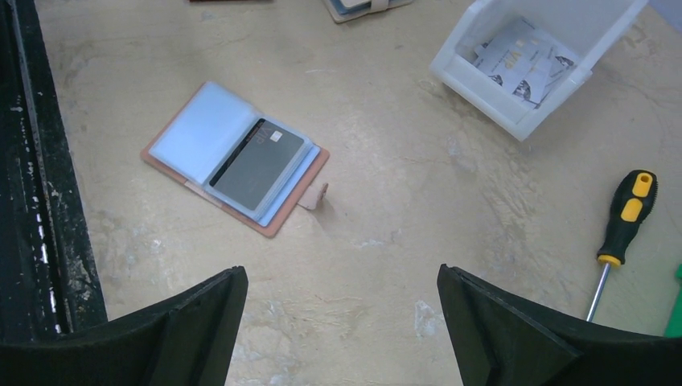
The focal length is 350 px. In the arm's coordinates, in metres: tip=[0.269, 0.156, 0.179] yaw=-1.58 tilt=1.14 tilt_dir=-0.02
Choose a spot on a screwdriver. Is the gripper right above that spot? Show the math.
Screwdriver: pixel (638, 188)
Going straight down, the gripper lands at: (337, 316)
Gap right in the image ≈ 0.280 m
Gap up in the image ≈ 0.107 m
Image right, in the arm's axes = (cos(yaw), sin(yaw)) = (cos(-1.58), sin(-1.58)) = (-0.009, -1.000)
Image up, in the arm's axes = (-sin(yaw), cos(yaw)) = (1.000, -0.009)
Move = gap right * image right + gap up * image up = 0.280 * (-0.009, -1.000) + 0.107 * (1.000, -0.009) = (0.104, -0.281) m
Target = tip + move = (0.269, 0.156) + (0.104, -0.281) = (0.373, -0.125) m
Distance to move = sqrt(0.104^2 + (-0.281)^2) = 0.300 m
Lined up (within 0.02 m)? 0.300 >= 0.02, so no
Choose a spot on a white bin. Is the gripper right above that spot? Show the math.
White bin: pixel (585, 23)
Going straight down, the gripper lands at: (337, 316)
Gap right in the image ≈ 0.270 m
Gap up in the image ≈ 0.295 m
Image right, in the arm's axes = (cos(yaw), sin(yaw)) = (cos(-1.58), sin(-1.58)) = (-0.009, -1.000)
Image up, in the arm's axes = (-sin(yaw), cos(yaw)) = (1.000, -0.009)
Move = gap right * image right + gap up * image up = 0.270 * (-0.009, -1.000) + 0.295 * (1.000, -0.009) = (0.293, -0.273) m
Target = tip + move = (0.269, 0.156) + (0.293, -0.273) = (0.562, -0.117) m
Distance to move = sqrt(0.293^2 + (-0.273)^2) = 0.400 m
Lined up (within 0.02 m)? 0.400 >= 0.02, so no
